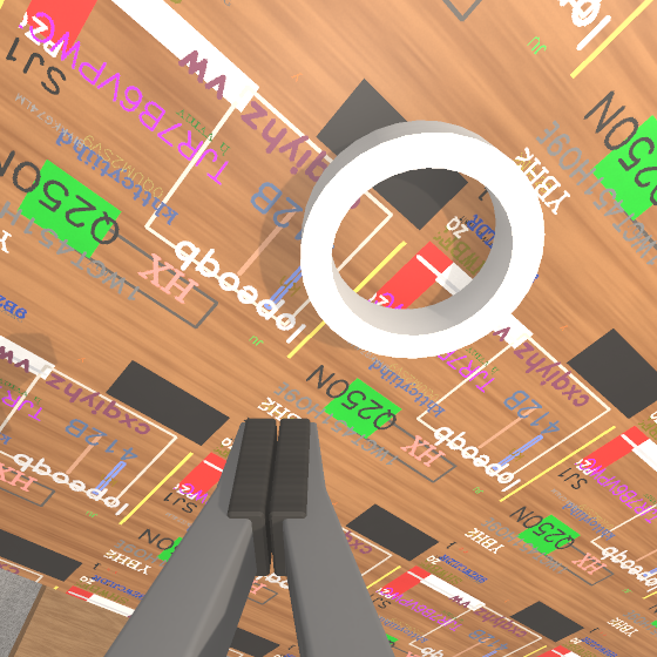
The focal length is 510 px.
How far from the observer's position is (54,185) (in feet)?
0.719

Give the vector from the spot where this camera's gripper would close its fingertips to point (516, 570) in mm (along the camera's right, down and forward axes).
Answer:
(149, 152, 265)

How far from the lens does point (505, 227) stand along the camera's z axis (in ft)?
0.715

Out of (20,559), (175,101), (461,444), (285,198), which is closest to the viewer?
(175,101)

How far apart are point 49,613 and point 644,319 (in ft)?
4.627

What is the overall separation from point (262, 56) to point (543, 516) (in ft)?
1.056

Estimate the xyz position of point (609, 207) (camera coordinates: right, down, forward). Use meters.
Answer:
(0.126, -0.054, 0.229)

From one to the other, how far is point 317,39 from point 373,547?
0.311m

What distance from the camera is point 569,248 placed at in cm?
23.9

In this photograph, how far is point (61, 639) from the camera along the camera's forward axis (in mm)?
1177

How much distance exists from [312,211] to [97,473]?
220 millimetres

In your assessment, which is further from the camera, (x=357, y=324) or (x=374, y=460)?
(x=374, y=460)

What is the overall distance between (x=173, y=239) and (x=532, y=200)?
15.5 cm

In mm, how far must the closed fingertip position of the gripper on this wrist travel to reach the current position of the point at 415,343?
138

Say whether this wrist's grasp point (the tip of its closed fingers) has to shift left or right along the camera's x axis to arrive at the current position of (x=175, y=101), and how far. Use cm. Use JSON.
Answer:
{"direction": "left", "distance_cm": 5.0}

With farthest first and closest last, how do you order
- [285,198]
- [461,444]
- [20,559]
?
[20,559]
[461,444]
[285,198]

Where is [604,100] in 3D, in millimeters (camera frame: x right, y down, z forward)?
(111, -92, 205)

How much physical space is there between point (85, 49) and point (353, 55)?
101mm

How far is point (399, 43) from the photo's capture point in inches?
7.61

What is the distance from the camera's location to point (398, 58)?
196mm

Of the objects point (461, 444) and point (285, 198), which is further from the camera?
point (461, 444)

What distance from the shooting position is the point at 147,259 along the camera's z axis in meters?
0.238

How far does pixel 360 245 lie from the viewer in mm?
237

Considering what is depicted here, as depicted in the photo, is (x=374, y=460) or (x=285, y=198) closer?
(x=285, y=198)

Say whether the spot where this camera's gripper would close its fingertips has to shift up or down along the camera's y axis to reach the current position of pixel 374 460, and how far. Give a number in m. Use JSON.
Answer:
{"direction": "down", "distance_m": 0.055}

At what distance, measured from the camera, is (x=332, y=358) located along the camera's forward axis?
0.270 m

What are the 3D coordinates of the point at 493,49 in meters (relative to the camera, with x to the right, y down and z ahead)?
(0.063, -0.106, 0.195)
